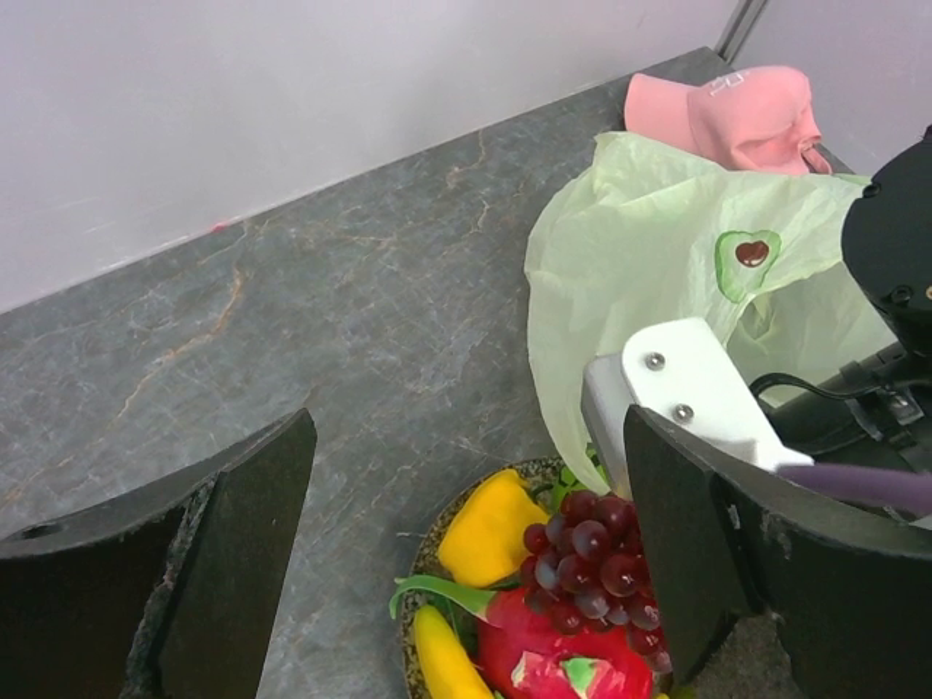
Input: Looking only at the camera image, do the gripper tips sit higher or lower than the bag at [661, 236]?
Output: lower
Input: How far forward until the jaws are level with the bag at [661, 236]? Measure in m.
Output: 0.273 m
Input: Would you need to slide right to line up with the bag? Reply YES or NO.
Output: YES
